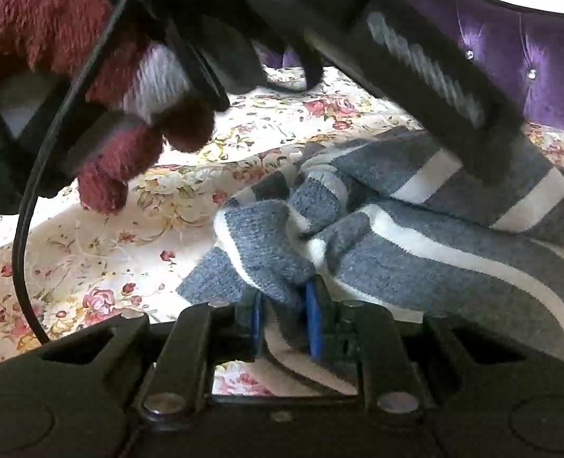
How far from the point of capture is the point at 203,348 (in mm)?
76

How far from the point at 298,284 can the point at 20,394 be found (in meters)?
0.091

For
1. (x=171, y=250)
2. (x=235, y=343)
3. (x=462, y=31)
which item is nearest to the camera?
(x=235, y=343)

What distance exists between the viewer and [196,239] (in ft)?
0.721

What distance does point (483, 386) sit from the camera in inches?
2.23

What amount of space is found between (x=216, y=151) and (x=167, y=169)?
4.6cm

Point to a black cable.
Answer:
(30,188)

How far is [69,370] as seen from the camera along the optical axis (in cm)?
6.0

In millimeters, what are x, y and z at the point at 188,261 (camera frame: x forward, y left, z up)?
(204, 49, -17)

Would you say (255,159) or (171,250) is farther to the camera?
(255,159)

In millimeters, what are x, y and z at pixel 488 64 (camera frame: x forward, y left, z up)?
(407, -253, 196)

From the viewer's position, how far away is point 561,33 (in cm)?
32.5

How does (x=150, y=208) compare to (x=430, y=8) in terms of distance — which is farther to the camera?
(x=430, y=8)

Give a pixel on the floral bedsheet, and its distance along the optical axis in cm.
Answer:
[78, 252], 20.6 cm

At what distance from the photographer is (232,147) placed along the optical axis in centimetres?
31.9

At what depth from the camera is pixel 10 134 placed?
10.2 centimetres

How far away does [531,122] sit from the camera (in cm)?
35.9

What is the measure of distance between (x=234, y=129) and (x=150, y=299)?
0.661ft

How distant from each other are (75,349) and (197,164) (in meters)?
0.239
